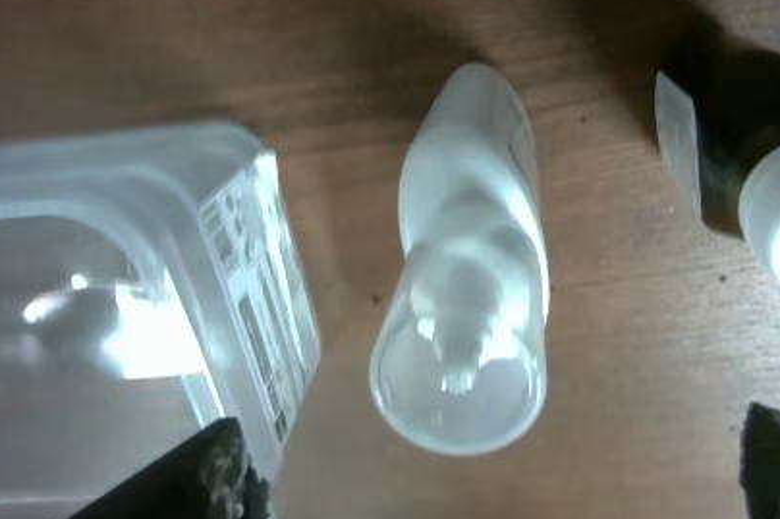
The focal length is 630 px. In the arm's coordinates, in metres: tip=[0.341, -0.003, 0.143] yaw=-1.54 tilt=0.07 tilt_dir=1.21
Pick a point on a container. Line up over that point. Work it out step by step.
Container: pixel (460, 369)
Going straight down, the gripper lands at: (480, 331)
Error right in the picture ~ -0.003 m
Error up in the picture ~ -0.007 m
Picture right, in the arm's axes = (cos(yaw), sin(yaw)) = (cos(-1.54), sin(-1.54)) = (0.031, -1.000)
Picture up, in the arm's axes = (-sin(yaw), cos(yaw)) = (1.000, 0.031)
Move = error right * picture right + error up * picture up = -0.003 * (0.031, -1.000) + (-0.007) * (1.000, 0.031) = (-0.007, 0.003) m
Goal = tip + move = (0.341, -0.003) + (-0.007, 0.003) = (0.334, 0.000) m
Distance to move = sqrt((-0.007)**2 + 0.003**2) = 0.008 m
Lined up already (within 0.02 m)? 0.008 < 0.02, so yes
